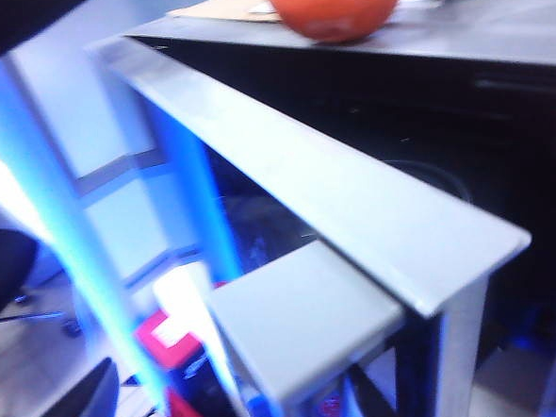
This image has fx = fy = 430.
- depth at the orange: 20 cm
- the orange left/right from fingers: 3 cm right
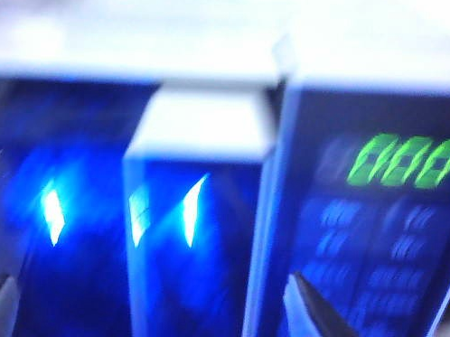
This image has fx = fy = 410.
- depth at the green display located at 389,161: 13 cm
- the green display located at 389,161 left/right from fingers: 7 cm right
